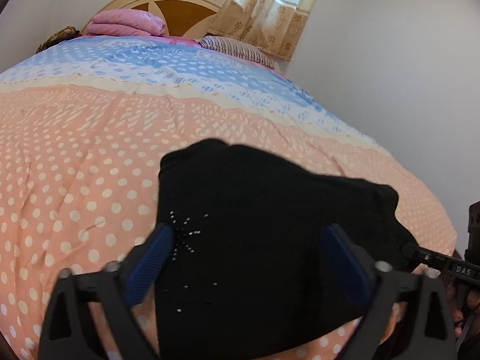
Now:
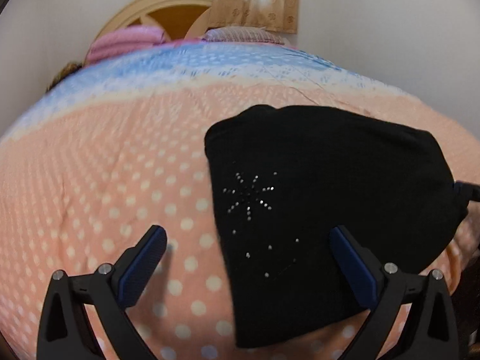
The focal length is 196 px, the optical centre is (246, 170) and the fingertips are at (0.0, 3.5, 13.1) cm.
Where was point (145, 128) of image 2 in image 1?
[118, 127]
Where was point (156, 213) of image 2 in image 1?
[114, 226]
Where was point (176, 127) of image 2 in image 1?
[147, 137]
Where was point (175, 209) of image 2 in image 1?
[131, 226]
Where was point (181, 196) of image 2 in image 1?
[139, 214]
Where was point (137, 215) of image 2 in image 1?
[96, 223]
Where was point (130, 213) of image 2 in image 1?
[89, 218]
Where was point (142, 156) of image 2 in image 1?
[109, 159]
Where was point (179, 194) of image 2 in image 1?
[137, 212]
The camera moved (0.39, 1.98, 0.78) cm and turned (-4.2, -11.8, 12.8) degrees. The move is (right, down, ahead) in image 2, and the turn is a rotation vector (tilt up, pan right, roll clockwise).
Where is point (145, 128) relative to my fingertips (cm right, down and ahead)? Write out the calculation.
Match in image 1: (118, 127)
Lens distortion: too large to triangulate
Estimated depth ~ 24.0 cm
Right of the camera ~ -14.0 cm
Down from the camera ~ -5.9 cm
From the fingertips = (right, down, depth) - fingertips = (-14.0, -5.9, 24.0) - (0.0, 3.5, 13.1) = (-14.0, -9.4, 10.9) cm
If I closed now, would that point be between the fingertips? no
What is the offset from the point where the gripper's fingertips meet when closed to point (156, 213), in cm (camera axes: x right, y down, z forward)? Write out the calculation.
Match in image 1: (114, 226)
Lens distortion: too large to triangulate
Estimated depth ~ 14.0 cm
Right of the camera ~ -7.1 cm
Down from the camera ~ 3.4 cm
From the fingertips = (right, down, depth) - fingertips = (-7.1, 3.4, 14.0) - (0.0, 3.5, 13.1) = (-7.1, -0.1, 0.9) cm
If I closed now, would that point be between the fingertips? no
